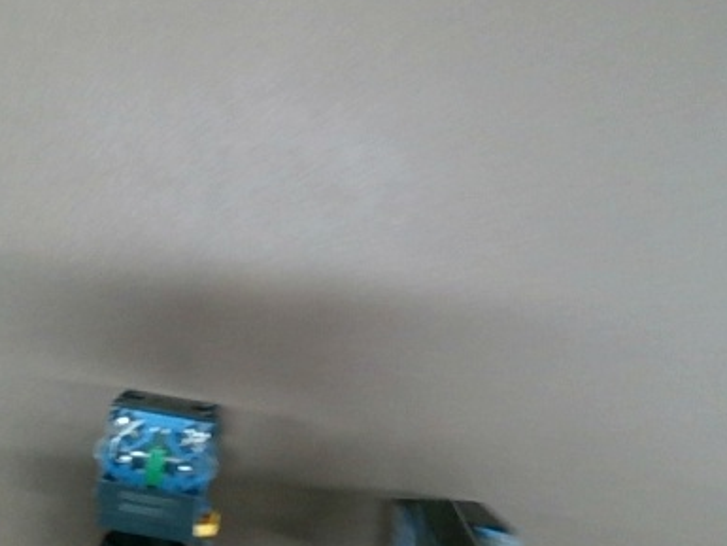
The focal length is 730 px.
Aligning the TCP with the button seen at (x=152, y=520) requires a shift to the left.
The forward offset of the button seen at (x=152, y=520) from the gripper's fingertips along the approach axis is 2.3 inches.
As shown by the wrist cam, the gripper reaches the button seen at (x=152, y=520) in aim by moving down.
